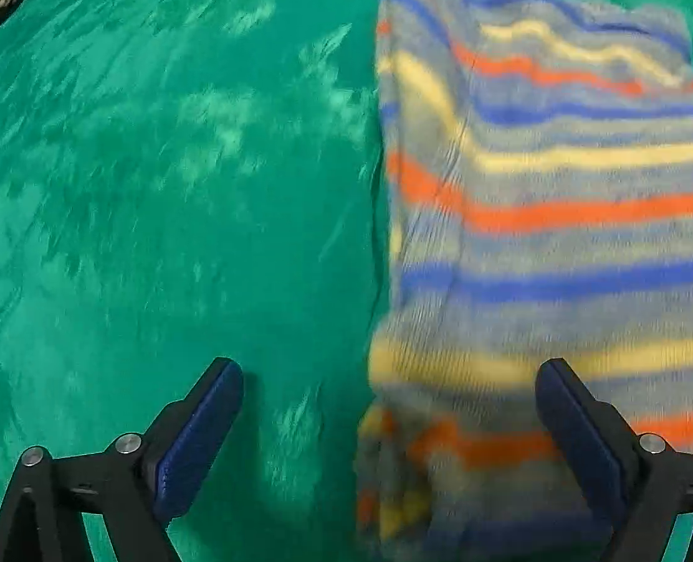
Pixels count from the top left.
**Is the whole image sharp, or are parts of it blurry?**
Parts of it are blurry, especially toward the bottom of the picture.

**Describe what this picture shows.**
A grey knitted fabric with yellow, orange and blue stripes lies on a shiny green surface, with two dark gripper fingers reaching in from the bottom.

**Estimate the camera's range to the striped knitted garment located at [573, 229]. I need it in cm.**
11.7 cm

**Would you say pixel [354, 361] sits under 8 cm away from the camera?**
no

